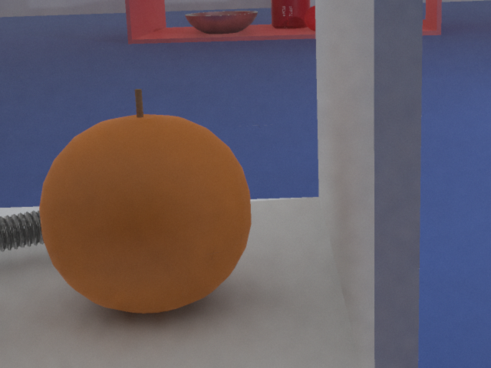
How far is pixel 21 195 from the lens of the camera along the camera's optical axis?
1.756 feet

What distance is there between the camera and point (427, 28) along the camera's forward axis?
153.3cm

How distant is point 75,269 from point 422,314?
0.450 ft

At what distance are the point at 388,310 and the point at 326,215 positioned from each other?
0.590 feet

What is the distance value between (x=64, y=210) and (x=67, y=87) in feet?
2.486

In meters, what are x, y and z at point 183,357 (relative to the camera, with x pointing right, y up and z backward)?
(-0.020, -0.058, -0.279)

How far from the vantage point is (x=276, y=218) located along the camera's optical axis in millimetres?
426

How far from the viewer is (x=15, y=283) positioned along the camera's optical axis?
13.85 inches

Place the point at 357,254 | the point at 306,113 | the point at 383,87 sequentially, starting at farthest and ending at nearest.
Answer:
the point at 306,113
the point at 357,254
the point at 383,87

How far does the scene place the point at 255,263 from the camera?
1.192 ft

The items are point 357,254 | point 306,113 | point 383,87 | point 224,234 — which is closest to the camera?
point 383,87

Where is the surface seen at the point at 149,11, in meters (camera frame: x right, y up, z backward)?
(-0.193, 0.347, -1.690)

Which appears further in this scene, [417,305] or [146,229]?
[146,229]

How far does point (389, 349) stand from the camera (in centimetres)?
22.9

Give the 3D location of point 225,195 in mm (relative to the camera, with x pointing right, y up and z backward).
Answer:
(-7, -4, -293)

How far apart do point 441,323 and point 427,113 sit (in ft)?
1.487

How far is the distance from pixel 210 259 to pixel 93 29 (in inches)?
69.62

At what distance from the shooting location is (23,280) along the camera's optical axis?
355 mm

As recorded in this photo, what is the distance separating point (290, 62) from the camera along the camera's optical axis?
1.178 metres

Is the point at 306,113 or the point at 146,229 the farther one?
the point at 306,113

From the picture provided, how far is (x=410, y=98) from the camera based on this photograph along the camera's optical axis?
0.694 ft

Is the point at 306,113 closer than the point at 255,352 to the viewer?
No

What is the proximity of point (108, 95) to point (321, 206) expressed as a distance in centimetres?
54.7
